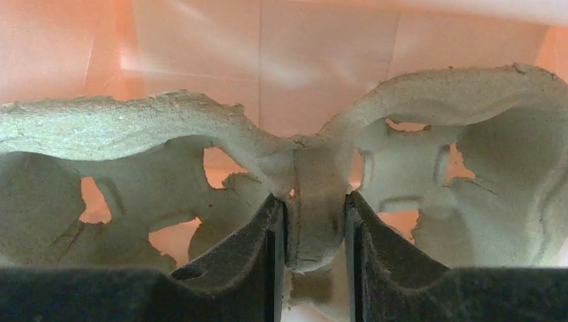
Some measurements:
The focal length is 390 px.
Between the spot at pixel x=547, y=318 and the brown pulp carrier seen at x=471, y=141, the one that lies farther from the camera is the brown pulp carrier seen at x=471, y=141.
Between the spot at pixel x=489, y=194 and the spot at pixel x=538, y=86, the one that lies farther from the camera is the spot at pixel x=489, y=194.
The range from the camera to the spot at pixel x=325, y=205 is 13 cm.
From the viewpoint of this photo, the spot at pixel x=522, y=181 is 13 cm away.
The depth of the spot at pixel x=527, y=152 is 13 cm.
The brown pulp carrier seen at x=471, y=141 lies at a distance from the spot at pixel x=522, y=181 of about 2 cm.
From where the picture was taken, the spot at pixel x=271, y=183 is about 13 cm away.
The 3D distance between the spot at pixel x=527, y=152 and the spot at pixel x=271, y=183 comes to 9 cm.
